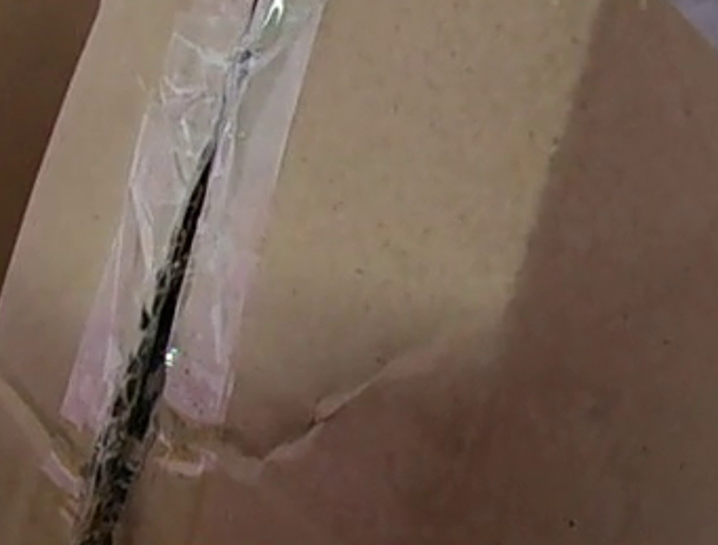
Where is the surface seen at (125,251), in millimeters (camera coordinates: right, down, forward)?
(-36, -3, 132)

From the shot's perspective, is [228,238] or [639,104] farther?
[228,238]

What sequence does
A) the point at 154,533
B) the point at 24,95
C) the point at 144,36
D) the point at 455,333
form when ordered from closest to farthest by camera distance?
the point at 455,333, the point at 154,533, the point at 144,36, the point at 24,95

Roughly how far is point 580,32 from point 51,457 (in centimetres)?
10.5

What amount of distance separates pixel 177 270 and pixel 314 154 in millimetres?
28

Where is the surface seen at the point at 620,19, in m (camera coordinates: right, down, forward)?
(0.026, -0.026, 0.086)

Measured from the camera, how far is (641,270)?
0.313 ft

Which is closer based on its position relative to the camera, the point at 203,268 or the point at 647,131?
the point at 647,131

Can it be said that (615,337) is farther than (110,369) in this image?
No

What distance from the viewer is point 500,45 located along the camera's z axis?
90mm

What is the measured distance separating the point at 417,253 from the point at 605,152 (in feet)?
0.072

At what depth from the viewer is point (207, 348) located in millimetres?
113

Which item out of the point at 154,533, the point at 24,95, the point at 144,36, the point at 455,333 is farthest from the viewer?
the point at 24,95

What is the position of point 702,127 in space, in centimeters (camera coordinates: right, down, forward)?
(4.0, -1.7, 9.8)

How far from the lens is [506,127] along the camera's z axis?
0.288ft

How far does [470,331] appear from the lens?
3.38 inches

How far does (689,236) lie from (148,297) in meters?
0.074

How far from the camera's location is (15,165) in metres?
0.274

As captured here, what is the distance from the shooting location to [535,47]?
0.287 ft

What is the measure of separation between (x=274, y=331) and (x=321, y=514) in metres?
0.023

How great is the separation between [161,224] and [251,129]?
21mm

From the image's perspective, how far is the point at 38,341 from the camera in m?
0.147

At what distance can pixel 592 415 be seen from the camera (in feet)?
0.310
